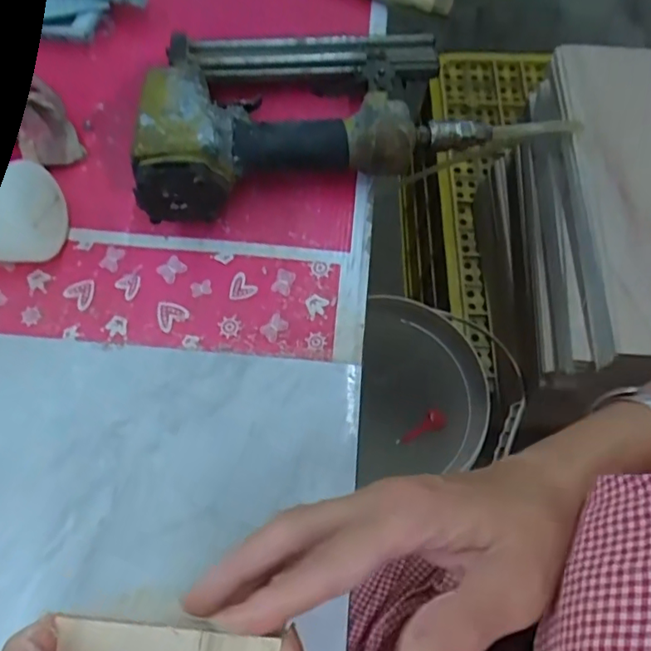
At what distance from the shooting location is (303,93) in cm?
44.4

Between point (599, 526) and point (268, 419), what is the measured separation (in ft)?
0.658

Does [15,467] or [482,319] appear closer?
[15,467]

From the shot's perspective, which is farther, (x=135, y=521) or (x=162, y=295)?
(x=162, y=295)

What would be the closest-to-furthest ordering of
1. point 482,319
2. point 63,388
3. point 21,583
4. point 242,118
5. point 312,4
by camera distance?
point 21,583, point 63,388, point 242,118, point 312,4, point 482,319

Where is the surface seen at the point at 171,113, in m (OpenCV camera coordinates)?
(-0.103, -0.142, 0.382)

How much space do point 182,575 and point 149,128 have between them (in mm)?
279

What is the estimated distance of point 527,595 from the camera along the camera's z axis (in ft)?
0.696

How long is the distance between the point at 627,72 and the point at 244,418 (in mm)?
572

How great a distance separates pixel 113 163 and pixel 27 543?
275 millimetres

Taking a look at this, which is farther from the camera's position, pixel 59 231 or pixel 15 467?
pixel 59 231

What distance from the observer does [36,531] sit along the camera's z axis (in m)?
0.339

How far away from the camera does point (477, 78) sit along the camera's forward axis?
1.019 meters

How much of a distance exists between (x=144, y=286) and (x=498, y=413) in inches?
22.41

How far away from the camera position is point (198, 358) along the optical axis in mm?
374

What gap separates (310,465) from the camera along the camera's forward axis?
0.350 meters

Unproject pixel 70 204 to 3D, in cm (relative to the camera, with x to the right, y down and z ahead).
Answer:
(-19.0, -9.0, 42.5)

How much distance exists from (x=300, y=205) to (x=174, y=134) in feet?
0.336

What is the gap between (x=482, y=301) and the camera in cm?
82.5

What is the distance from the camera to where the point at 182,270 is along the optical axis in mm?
410

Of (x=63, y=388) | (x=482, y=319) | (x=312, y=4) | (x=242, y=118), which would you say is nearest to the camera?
(x=63, y=388)

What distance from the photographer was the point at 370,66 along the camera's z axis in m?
0.447

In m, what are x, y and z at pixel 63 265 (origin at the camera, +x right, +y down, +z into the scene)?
(-0.188, -0.043, 0.409)
